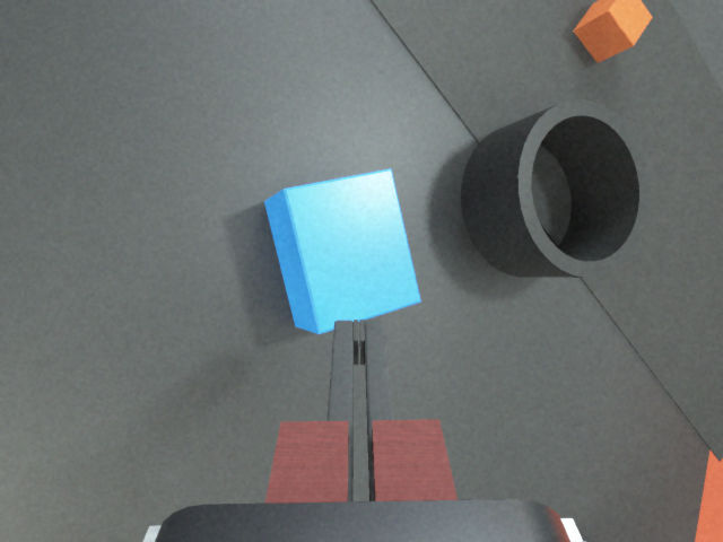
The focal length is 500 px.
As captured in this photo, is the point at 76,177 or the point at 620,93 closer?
the point at 76,177

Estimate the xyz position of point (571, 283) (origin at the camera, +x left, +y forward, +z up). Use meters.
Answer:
(-0.134, 0.320, -0.008)

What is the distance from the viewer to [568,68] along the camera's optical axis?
0.320 meters

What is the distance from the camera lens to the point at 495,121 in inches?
11.66

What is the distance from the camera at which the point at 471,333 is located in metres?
0.289

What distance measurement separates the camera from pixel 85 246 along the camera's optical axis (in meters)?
0.212

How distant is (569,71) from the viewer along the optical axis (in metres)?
0.320

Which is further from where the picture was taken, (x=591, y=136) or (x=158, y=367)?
(x=591, y=136)

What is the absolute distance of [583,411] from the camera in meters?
0.323

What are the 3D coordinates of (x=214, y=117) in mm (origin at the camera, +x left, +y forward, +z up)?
(69, 233, 71)

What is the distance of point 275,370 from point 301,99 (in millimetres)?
135

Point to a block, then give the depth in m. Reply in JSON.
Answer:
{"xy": [342, 250], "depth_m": 0.217}

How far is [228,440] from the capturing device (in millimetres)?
235

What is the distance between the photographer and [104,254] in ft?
0.704

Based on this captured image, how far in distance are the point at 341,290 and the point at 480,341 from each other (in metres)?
0.113

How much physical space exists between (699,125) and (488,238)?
22.4 centimetres

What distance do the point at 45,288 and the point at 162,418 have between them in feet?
0.241

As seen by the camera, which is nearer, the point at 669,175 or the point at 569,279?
the point at 569,279
